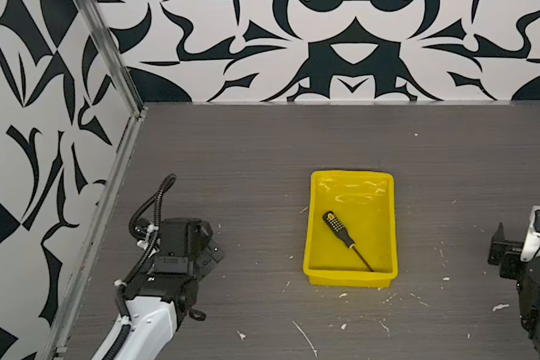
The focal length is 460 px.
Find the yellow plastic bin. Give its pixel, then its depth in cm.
(351, 240), 95.9 cm
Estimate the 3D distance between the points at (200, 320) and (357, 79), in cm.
73.9
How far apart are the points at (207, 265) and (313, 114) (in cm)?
55.2
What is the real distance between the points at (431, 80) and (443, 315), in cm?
61.9
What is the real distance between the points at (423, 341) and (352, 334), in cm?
13.2
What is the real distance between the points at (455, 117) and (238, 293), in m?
0.719
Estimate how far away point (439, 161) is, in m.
1.114
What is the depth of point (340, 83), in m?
1.235
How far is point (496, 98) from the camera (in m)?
1.275
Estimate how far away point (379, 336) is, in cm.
85.6
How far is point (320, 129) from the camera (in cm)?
124.1
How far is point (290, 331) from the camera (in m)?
0.860
